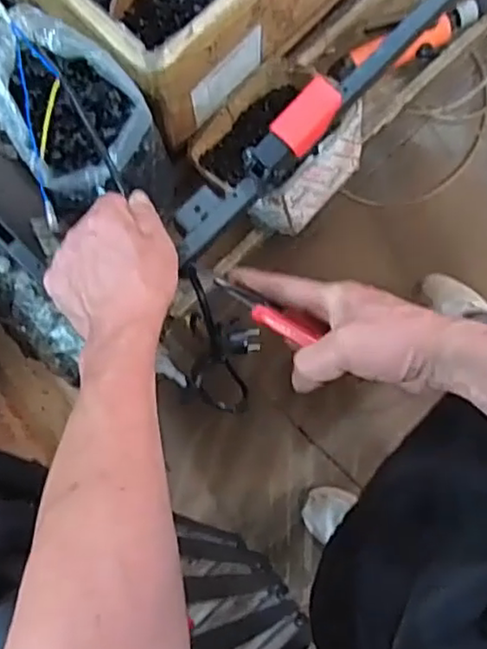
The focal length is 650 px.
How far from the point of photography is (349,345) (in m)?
0.47

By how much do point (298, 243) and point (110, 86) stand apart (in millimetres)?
886

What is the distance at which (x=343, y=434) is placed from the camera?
136.2 centimetres

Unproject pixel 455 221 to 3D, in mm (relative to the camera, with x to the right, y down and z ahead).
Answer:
(468, -227, 1505)

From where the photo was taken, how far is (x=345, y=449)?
1.36 metres

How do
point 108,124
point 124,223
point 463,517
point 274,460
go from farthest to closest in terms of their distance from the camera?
point 274,460, point 108,124, point 463,517, point 124,223

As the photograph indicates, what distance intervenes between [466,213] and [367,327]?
1.13m

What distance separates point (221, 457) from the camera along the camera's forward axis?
4.415ft

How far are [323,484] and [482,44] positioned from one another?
40.98 inches

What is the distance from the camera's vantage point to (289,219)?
72.5 centimetres

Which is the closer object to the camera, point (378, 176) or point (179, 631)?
point (179, 631)

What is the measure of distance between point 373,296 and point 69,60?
1.229ft

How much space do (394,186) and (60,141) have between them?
1.02 m

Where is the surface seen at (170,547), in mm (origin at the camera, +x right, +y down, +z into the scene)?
(-43, 131, 374)

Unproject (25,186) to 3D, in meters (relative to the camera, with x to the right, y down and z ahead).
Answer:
(-0.204, -0.129, 0.599)

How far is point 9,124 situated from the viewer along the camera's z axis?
596mm

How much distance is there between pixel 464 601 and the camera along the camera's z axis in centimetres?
40.3

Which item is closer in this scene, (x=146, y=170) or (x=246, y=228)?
(x=146, y=170)

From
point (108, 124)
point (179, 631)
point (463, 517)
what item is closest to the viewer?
point (179, 631)

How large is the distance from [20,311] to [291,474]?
3.006 ft

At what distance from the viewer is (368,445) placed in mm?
1350

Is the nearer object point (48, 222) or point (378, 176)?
point (48, 222)

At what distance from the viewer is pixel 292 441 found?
1366mm
